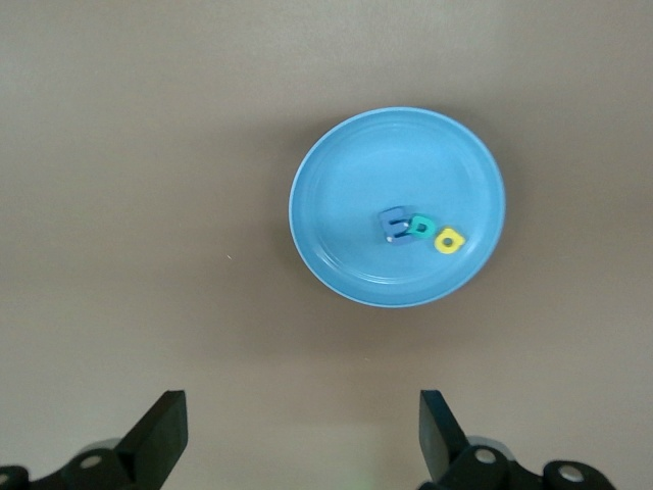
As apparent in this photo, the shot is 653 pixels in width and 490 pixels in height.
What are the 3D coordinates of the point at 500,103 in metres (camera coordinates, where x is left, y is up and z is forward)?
(-0.149, 0.127, 0.342)

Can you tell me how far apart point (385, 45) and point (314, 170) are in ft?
0.397

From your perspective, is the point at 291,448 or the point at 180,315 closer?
the point at 180,315

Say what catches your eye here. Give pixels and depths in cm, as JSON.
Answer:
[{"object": "blue plate", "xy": [337, 194], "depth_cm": 37.9}]

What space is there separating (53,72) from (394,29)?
1.006 feet

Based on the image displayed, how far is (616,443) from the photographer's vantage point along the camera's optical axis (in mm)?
494

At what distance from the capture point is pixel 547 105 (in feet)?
1.114

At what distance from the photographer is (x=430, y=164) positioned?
0.362 m

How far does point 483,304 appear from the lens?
0.426 meters

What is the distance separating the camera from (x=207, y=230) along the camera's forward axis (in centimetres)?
41.2

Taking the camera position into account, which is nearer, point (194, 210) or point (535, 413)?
point (194, 210)

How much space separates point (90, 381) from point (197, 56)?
431 millimetres

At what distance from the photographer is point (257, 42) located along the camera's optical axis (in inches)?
13.17

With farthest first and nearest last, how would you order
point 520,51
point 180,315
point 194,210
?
point 180,315
point 194,210
point 520,51

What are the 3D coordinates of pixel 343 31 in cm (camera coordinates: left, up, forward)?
(-1.1, 18.1, 32.7)

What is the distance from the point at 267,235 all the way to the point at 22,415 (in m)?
0.461

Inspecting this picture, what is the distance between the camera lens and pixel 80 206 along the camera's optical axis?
0.411 meters

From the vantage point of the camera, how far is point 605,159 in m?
0.355
